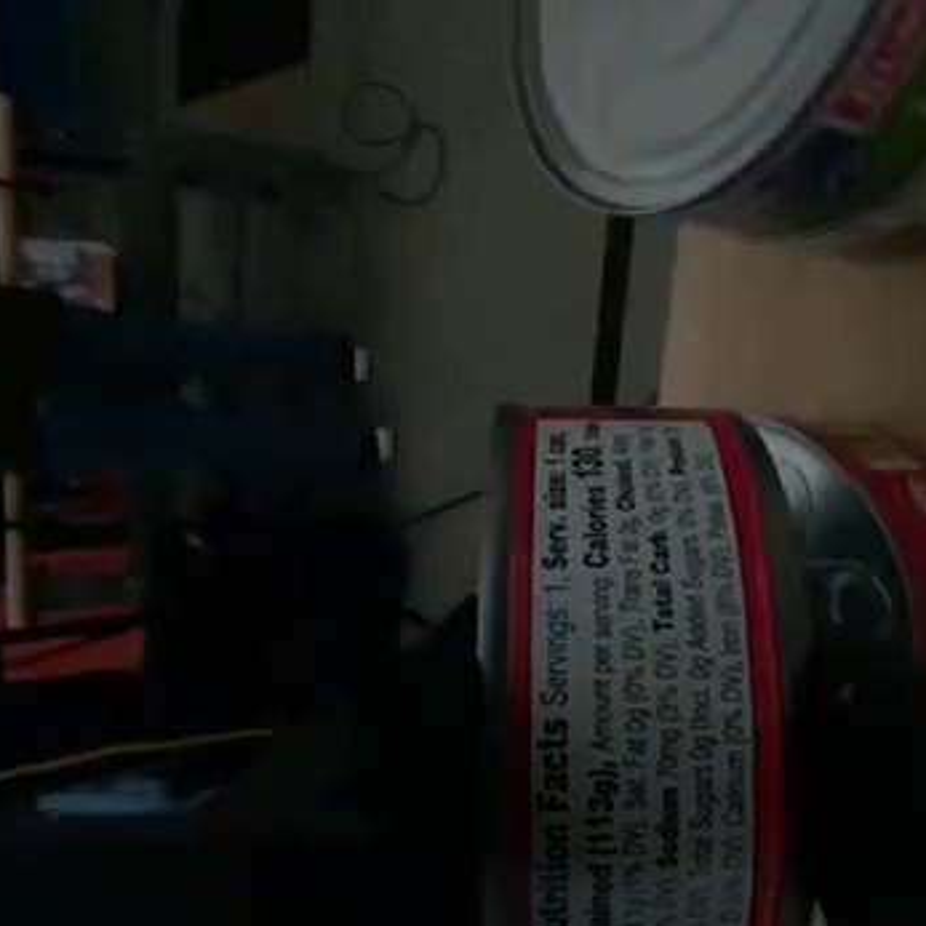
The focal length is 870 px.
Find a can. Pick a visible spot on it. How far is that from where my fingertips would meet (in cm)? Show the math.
Where the fingertips would meet: at (656, 639), depth ~ 11.0 cm
Can: at (644, 599), depth ~ 8.6 cm
Forward = object depth - fingertip depth = 8.6 - 11.0 = -2.4 cm
Right of the fingertips ~ -0.3 cm
Down from the fingertips ~ -0.8 cm
Total distance = sqrt(forward**2 + right**2 + down**2) = sqrt((-2.4)**2 + (-0.3)**2 + (-0.8)**2) = 2.5 cm
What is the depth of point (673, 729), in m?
0.081
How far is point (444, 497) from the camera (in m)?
1.954
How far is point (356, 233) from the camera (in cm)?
223.8
